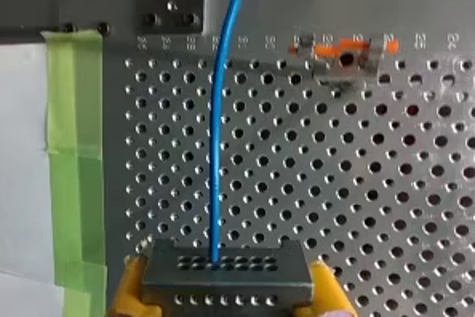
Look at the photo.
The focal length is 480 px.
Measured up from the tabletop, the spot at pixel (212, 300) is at 0.254 m.
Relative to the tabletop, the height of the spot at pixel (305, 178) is 0.000 m.
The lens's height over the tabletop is 0.356 m.
